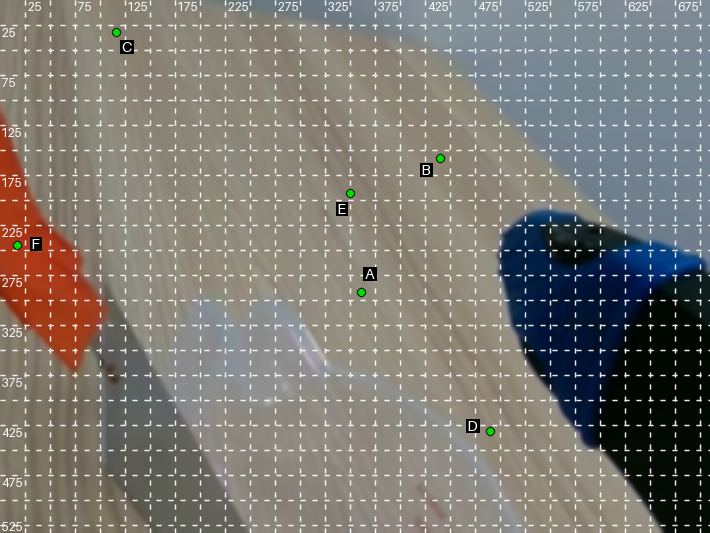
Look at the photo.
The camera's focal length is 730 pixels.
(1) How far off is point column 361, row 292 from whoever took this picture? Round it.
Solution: 39cm.
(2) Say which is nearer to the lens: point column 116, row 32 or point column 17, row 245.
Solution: Point column 17, row 245.
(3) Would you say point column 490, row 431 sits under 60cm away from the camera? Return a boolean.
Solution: True
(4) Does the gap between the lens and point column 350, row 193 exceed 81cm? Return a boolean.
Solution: False
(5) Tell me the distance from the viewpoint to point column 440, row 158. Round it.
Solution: 56cm.
